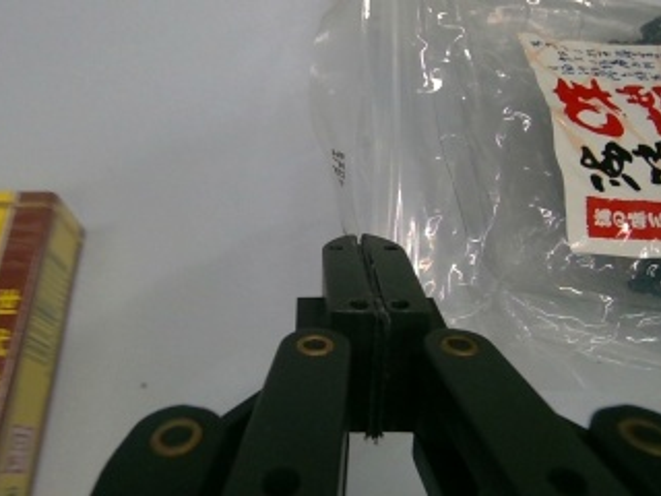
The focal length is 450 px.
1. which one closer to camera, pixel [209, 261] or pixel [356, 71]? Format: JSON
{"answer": "pixel [209, 261]"}
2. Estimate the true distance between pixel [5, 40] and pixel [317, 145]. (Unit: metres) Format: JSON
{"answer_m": 0.143}
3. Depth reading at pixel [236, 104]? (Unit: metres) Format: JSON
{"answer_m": 0.181}
